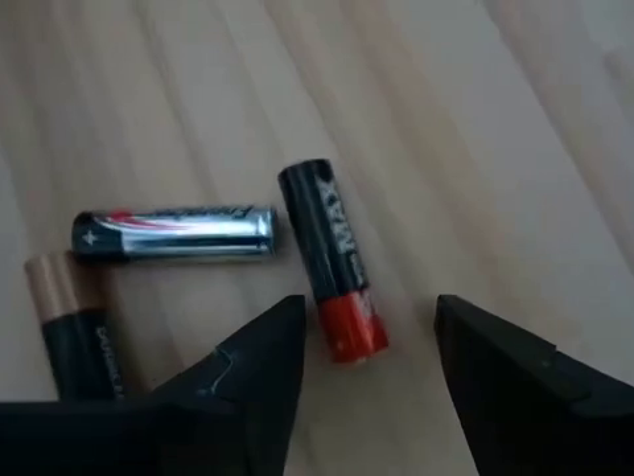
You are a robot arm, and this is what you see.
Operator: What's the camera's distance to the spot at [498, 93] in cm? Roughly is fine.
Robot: 12 cm
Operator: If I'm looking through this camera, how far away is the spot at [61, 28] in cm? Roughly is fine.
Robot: 13 cm
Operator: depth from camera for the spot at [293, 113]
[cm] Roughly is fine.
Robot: 12 cm
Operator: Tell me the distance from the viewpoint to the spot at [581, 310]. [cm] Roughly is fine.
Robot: 11 cm
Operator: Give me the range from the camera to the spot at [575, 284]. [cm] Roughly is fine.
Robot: 11 cm
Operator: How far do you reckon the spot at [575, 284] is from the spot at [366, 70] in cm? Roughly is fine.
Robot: 8 cm
